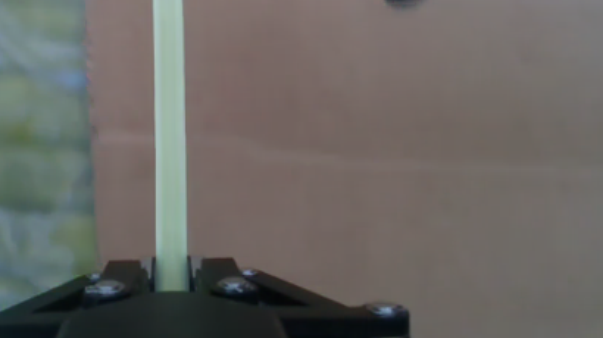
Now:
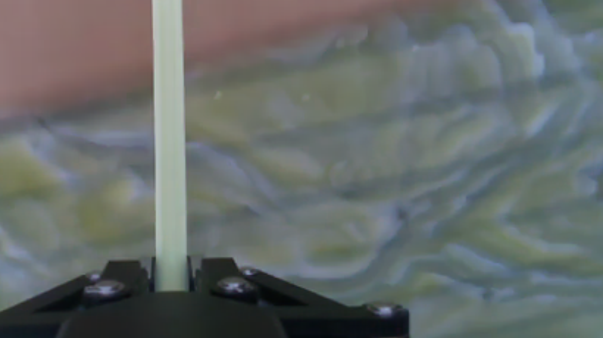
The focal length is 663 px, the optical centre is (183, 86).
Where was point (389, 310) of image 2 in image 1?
on the gripper
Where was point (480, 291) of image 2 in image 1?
out of view
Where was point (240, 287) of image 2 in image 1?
on the gripper
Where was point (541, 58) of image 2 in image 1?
out of view
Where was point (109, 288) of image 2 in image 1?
on the gripper
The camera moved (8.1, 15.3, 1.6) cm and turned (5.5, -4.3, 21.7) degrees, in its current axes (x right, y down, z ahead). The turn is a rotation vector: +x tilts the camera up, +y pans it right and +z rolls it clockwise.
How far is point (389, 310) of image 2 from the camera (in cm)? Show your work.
In image 1: it moves with the camera, so can't triangulate
Depth ≈ 12.4 cm
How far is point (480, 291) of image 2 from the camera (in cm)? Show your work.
In image 1: out of view, so can't triangulate
Depth ≈ 37.4 cm
